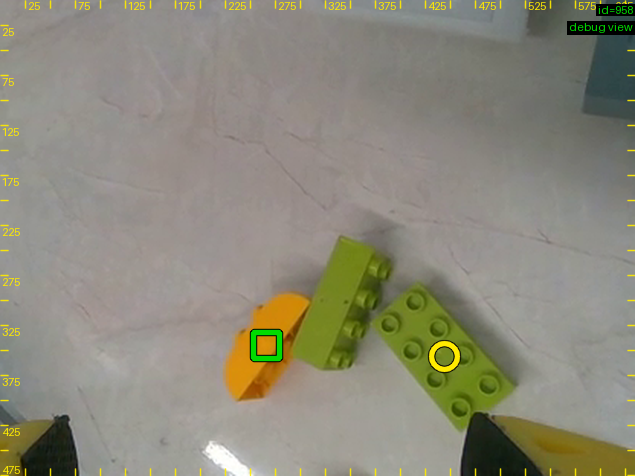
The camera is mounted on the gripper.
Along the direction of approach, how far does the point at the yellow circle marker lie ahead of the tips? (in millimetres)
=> The point at the yellow circle marker: 151 mm.
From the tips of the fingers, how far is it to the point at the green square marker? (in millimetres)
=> About 208 mm.
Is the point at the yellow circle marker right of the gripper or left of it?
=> Right for the point at the yellow circle marker.
